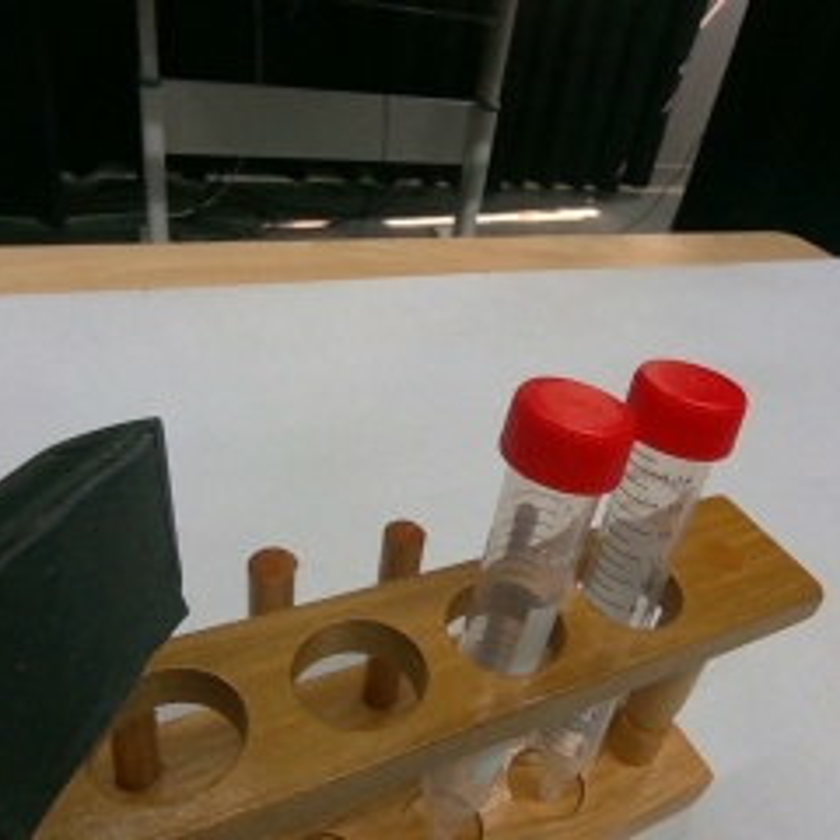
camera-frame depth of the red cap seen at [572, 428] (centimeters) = 11.5
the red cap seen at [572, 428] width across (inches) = 0.8
